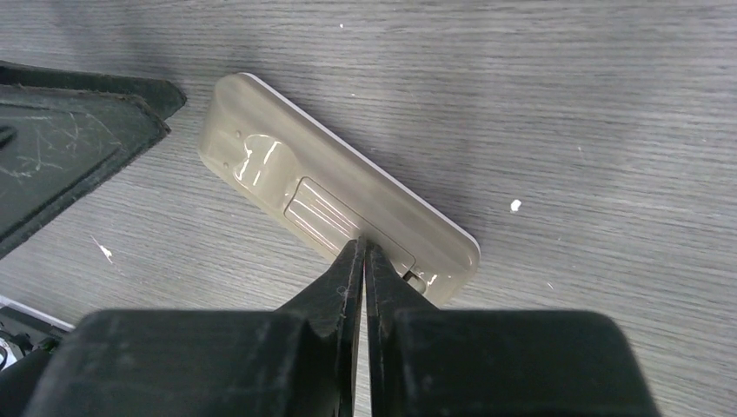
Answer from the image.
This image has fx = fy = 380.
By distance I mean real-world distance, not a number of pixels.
Point <416, 265> is how far from point <149, 171>?
Answer:
16.9 cm
At what distance from the camera does point <149, 171> appear?
Answer:
21.7 cm
Compute the depth of point <400, 289> in camera coordinates.
Answer:
9.6 cm
which one is more distant point <141, 36> or point <367, 98>
Answer:
point <141, 36>
Check whether the distance from the camera to point <189, 378> exceeds 2 cm.
Answer:
yes
Does point <247, 195> fall at a range of less than 10 cm from the camera?
Answer:
no
How much distance separates the camera from point <416, 265>?
Answer:
14.7 cm
